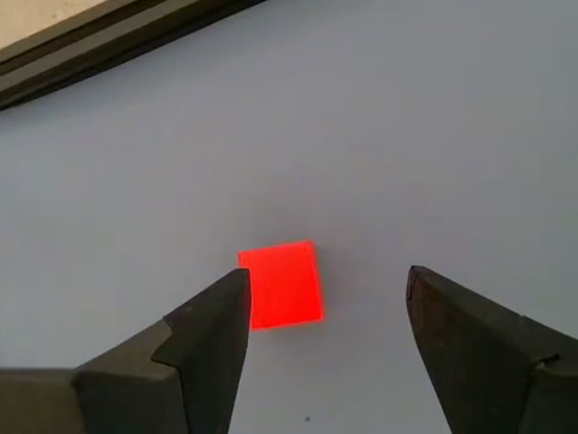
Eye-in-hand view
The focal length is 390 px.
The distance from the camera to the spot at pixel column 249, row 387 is 17 centimetres.
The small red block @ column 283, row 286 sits 15 centimetres from the camera.
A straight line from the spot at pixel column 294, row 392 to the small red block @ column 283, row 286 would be 6 centimetres long.
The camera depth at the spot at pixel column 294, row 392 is 17 centimetres.
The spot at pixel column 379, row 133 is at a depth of 18 centimetres.
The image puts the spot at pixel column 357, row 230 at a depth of 18 centimetres.
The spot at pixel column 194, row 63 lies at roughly 19 centimetres from the camera.
